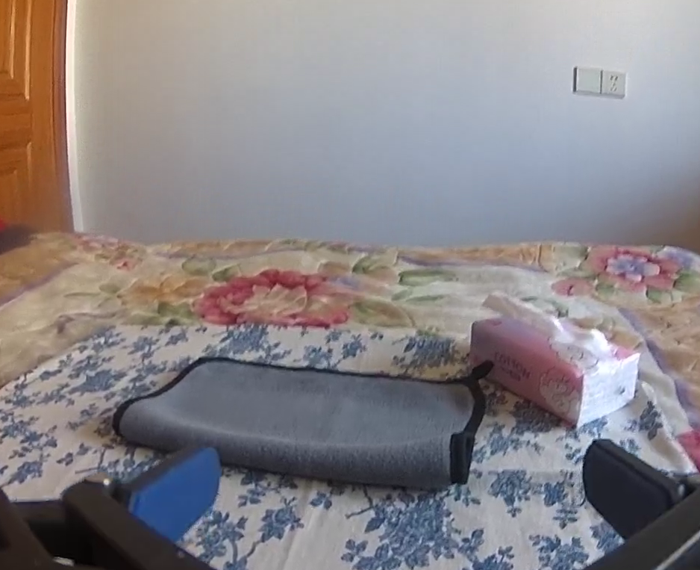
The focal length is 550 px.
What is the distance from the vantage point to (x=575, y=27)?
60.12 inches

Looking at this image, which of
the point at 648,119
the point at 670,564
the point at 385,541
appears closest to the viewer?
the point at 670,564

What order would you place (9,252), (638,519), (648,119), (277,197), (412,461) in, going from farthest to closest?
1. (277,197)
2. (648,119)
3. (9,252)
4. (412,461)
5. (638,519)

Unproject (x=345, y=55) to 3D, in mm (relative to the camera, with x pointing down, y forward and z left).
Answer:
(-754, 1714, 25)

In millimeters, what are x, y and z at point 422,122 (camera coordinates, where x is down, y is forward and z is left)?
(-526, 1730, -226)

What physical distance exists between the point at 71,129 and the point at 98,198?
30.8cm

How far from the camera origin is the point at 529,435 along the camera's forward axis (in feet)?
1.483

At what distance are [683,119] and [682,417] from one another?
145.1 centimetres

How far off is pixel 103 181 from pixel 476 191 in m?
1.429

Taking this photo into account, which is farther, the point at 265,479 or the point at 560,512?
the point at 265,479

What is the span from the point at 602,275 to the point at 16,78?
195.4 cm

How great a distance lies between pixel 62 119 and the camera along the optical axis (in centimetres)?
190.4

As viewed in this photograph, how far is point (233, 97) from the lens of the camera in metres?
1.831

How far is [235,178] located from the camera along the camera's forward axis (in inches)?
75.45

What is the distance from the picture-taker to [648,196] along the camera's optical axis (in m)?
1.627

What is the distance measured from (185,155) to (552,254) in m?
1.414

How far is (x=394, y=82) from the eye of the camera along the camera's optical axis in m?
1.710

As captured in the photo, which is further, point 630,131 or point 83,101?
point 83,101

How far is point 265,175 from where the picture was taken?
189.0cm

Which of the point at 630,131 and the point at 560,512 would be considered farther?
the point at 630,131

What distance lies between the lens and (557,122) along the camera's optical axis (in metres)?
1.633

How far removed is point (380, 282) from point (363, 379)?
1.357 feet

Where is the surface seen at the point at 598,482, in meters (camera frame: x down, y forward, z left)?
(0.046, 0.114, -0.057)
